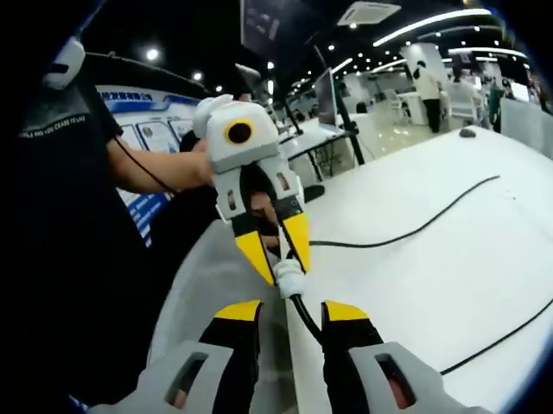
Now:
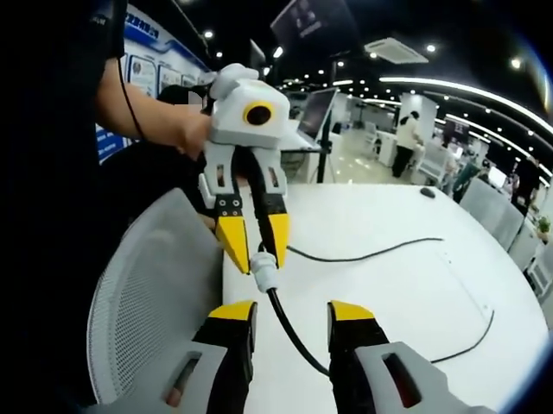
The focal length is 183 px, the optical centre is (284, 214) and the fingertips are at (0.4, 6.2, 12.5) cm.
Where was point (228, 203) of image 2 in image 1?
[242, 223]
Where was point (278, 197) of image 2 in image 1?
[291, 199]
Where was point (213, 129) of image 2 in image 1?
[211, 162]
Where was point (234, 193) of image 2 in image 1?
[246, 211]
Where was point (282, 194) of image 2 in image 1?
[296, 194]
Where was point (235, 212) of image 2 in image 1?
[249, 229]
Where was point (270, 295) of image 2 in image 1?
[294, 301]
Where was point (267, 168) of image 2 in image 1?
[275, 175]
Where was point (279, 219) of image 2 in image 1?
[294, 221]
